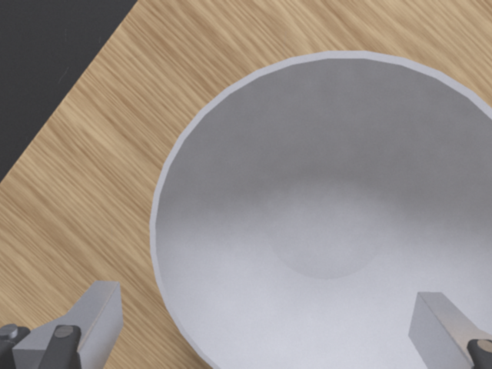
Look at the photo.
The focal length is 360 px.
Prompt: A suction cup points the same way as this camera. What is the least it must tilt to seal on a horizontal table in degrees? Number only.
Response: 13

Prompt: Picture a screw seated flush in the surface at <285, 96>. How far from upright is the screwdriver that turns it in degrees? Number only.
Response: 51

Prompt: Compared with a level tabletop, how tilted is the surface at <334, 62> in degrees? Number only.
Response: 76

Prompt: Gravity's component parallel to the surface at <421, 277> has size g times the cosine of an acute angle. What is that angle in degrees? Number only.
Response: 56

